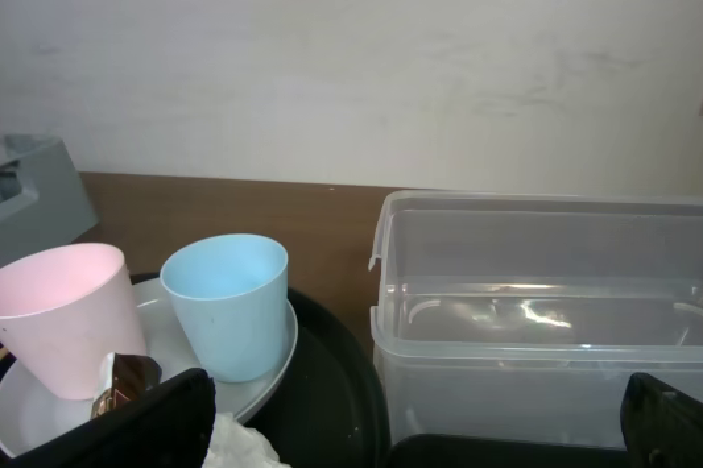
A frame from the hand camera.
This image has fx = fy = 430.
Is this statement true or false: the blue cup at x=235, y=303 is not to the right of the pink cup at x=63, y=317?
False
Turn the photo upside down with a half-turn. Is the blue cup at x=235, y=303 then to the left or right of the pink cup at x=63, y=317?
Left
